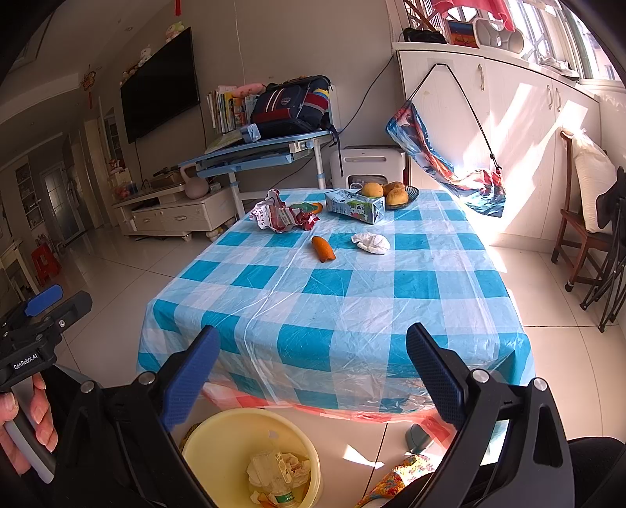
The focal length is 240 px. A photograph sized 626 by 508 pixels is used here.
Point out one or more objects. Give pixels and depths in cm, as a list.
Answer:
- orange sausage (323, 248): 35.8 cm
- crumpled wrapper (280, 215): 42.0 cm
- yellow bin (219, 446): 32.6 cm
- milk carton (354, 205): 44.2 cm
- table (333, 289): 29.4 cm
- white tissue (371, 242): 35.5 cm

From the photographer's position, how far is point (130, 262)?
5.115 feet

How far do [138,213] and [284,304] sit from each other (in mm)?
2222

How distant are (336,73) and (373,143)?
471 millimetres

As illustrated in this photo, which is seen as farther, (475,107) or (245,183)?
(245,183)

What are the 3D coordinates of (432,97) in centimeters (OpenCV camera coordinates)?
(51.6, -71.6, 76.7)

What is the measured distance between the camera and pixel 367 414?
0.287 m

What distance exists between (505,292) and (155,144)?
2.600m

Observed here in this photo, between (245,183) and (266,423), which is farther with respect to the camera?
(245,183)

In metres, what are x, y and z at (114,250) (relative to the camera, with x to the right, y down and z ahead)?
(-2.090, -0.123, 1.885)

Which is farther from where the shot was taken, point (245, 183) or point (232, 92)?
point (245, 183)

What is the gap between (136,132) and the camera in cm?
166.9

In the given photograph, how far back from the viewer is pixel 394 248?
356mm

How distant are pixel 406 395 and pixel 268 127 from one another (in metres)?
1.036

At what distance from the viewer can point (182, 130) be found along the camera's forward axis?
5.127 feet

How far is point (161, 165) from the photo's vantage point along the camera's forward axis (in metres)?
1.851

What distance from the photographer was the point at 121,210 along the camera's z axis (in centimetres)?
187.1

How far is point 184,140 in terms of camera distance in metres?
1.615
